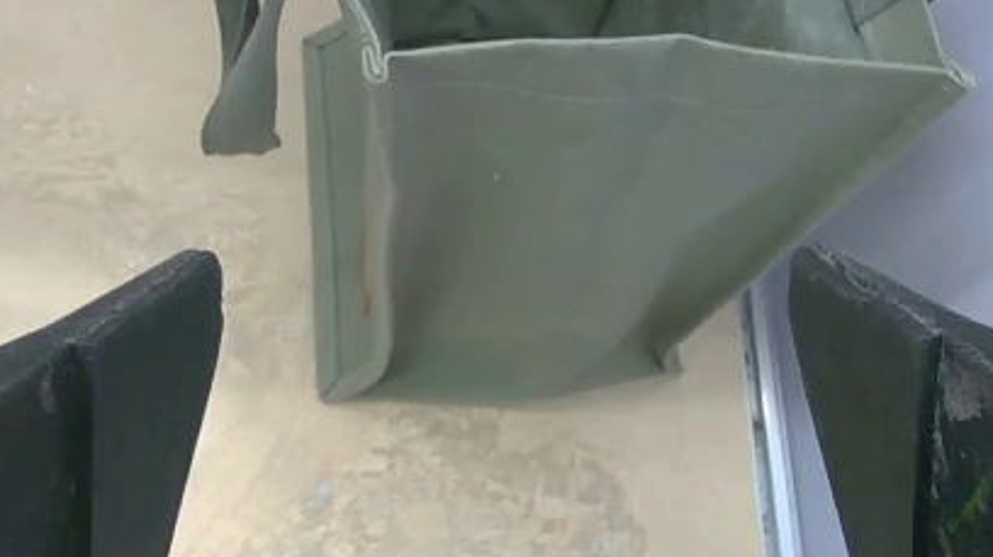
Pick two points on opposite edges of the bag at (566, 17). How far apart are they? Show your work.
Physical span ≈ 29.7 cm
Opposite edges: (217, 11), (930, 25)
Span in the image = √((930 - 217)² + (25 - 11)²) = 713 px
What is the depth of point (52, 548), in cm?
9.5
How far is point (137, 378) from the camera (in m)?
0.116
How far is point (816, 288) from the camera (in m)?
0.138
